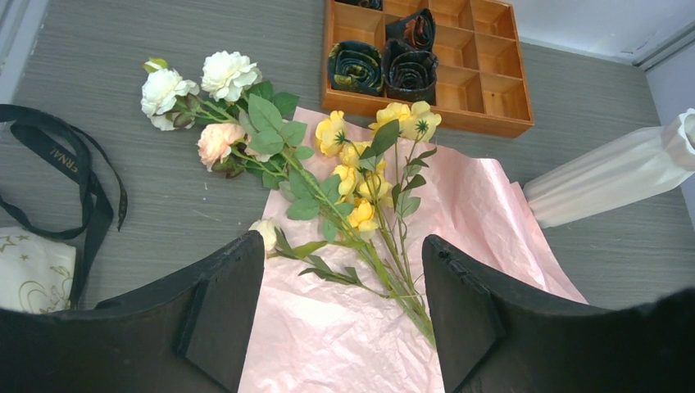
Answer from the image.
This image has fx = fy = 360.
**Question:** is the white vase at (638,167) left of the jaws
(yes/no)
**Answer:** no

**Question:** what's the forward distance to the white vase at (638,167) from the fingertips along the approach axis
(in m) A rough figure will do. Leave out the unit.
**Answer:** 0.20

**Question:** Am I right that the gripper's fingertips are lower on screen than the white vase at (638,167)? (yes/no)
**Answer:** yes

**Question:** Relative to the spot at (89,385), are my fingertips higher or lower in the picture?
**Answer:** higher

